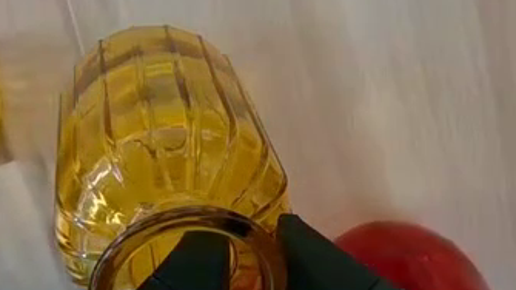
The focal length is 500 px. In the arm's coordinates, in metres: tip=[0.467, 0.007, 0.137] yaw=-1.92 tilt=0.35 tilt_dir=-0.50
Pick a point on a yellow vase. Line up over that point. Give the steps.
Yellow vase: at (168, 164)
Going straight down, the gripper lands at: (257, 238)
Gap right in the image ≈ -0.018 m
Gap up in the image ≈ 0.016 m
Image right, in the arm's axes = (cos(yaw), sin(yaw)) = (cos(-1.92), sin(-1.92)) = (-0.342, -0.940)
Image up, in the arm's axes = (-sin(yaw), cos(yaw)) = (0.940, -0.342)
Move = gap right × image right + gap up × image up = -0.018 × (-0.342, -0.940) + 0.016 × (0.940, -0.342) = (0.021, 0.011) m
Target = tip + move = (0.467, 0.007) + (0.021, 0.011) = (0.488, 0.018) m
Distance to move = √(0.021² + 0.011²) = 0.024 m
Lined up to begin with (within 0.02 m)? 0.024 ≥ 0.02, so no
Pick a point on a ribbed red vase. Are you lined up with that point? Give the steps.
Ribbed red vase: at (401, 249)
Going straight down, the gripper lands at: (257, 238)
Gap right in the image ≈ 0.063 m
Gap up in the image ≈ -0.018 m
Image right, in the arm's axes = (cos(yaw), sin(yaw)) = (cos(-1.92), sin(-1.92)) = (-0.342, -0.940)
Image up, in the arm's axes = (-sin(yaw), cos(yaw)) = (0.940, -0.342)
Move = gap right × image right + gap up × image up = 0.063 × (-0.342, -0.940) + (-0.018) × (0.940, -0.342) = (-0.038, -0.053) m
Target = tip + move = (0.467, 0.007) + (-0.038, -0.053) = (0.429, -0.046) m
Distance to move = √((-0.038)² + (-0.053)²) = 0.065 m
Lined up (within 0.02 m)? 0.065 ≥ 0.02, so no
